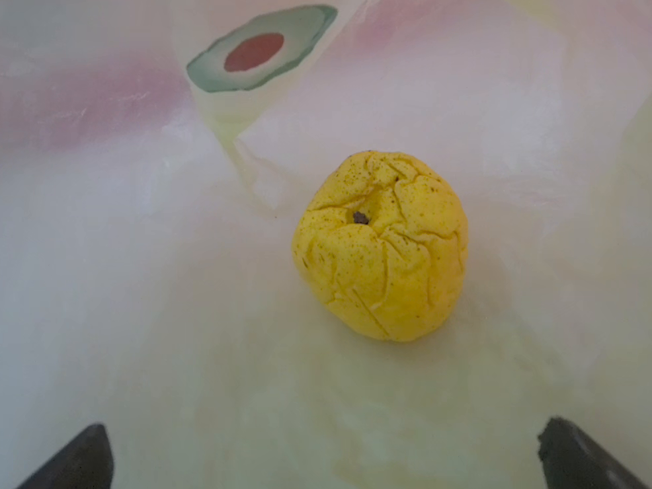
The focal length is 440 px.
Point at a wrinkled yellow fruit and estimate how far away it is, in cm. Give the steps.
Location: (379, 237)
Edges: (318, 190), (456, 300)
Size in pixels = √((456 - 318)² + (300 - 190)²) = 176 px
True size ≈ 7.0 cm
Depth = focal length · true size / size in pixels = 440 · 7.0 / 176 = 17.5 cm
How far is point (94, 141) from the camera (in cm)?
36.5
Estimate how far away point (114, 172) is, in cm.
32.6
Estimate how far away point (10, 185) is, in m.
0.329
